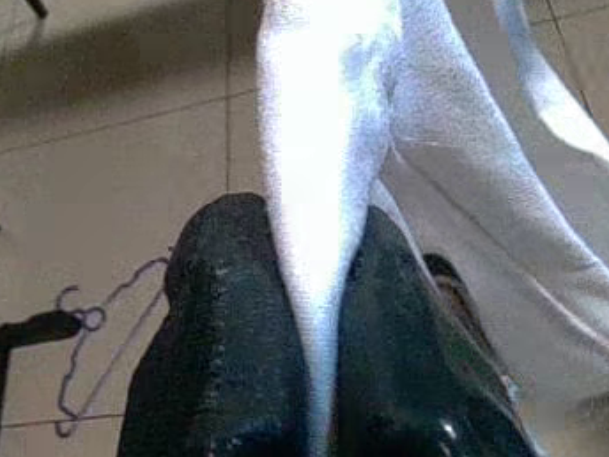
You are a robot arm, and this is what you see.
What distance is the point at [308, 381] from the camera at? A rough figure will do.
65 millimeters.

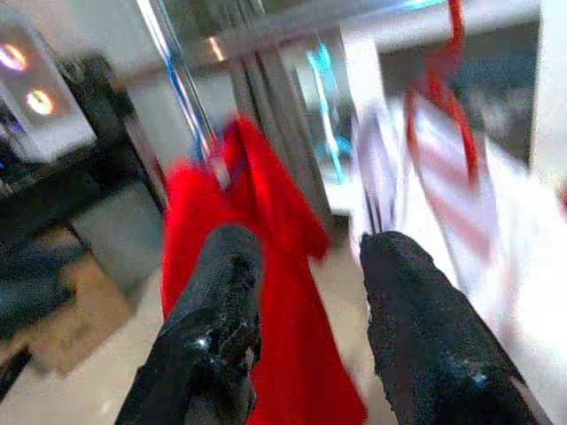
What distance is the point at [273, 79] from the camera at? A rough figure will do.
1091 millimeters.

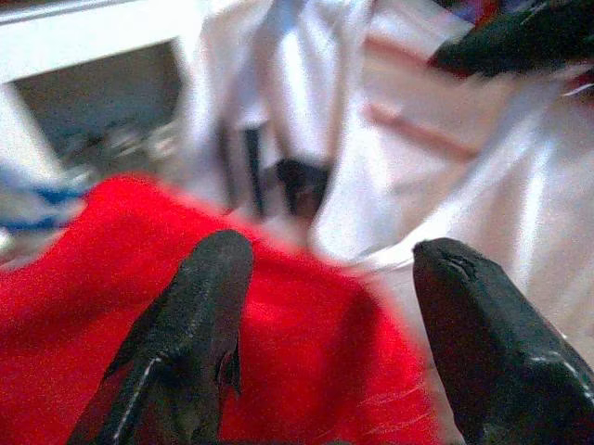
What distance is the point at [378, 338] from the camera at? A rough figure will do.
105 millimeters.

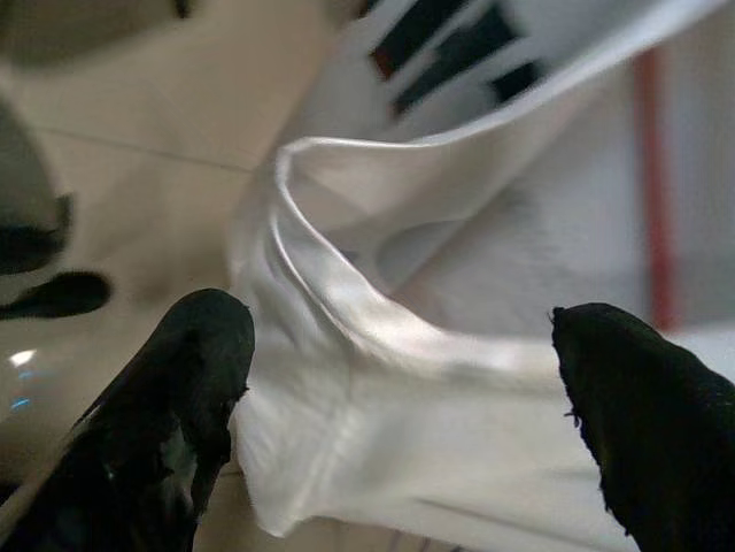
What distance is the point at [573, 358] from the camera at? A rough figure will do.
98 millimeters.

